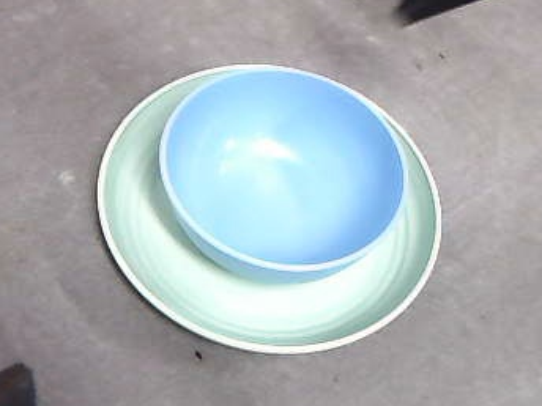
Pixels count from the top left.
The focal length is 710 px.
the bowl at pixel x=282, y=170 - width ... 138 millimeters
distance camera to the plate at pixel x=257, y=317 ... 390 millimeters
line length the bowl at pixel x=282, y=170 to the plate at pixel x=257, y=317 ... 102 millimeters
